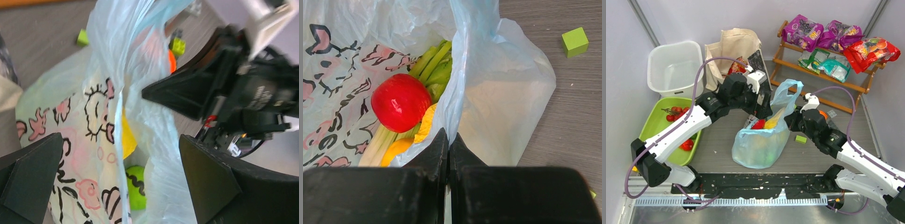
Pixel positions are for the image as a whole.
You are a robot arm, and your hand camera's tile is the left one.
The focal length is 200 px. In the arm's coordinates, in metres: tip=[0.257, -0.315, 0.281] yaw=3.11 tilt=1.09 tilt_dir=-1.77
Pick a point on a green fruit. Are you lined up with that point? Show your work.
Green fruit: pixel (137, 187)
Spot straight below the gripper: (102, 141)
Error right in the image ~ 0.101 m
Error up in the image ~ -0.074 m
Image right, in the arm's axes = (cos(yaw), sin(yaw)) = (cos(3.11), sin(3.11)) = (-1.000, 0.032)
Image up, in the arm's axes = (-sin(yaw), cos(yaw)) = (-0.032, -1.000)
Move = error right * image right + error up * image up = 0.101 * (-1.000, 0.032) + (-0.074) * (-0.032, -1.000) = (-0.099, 0.077) m
Goal = tip + move = (0.257, -0.315) + (-0.099, 0.077) = (0.158, -0.238) m
Length of the move = sqrt((-0.099)**2 + 0.077**2) = 0.125 m
Lined up (within 0.02 m)? 0.125 >= 0.02, so no
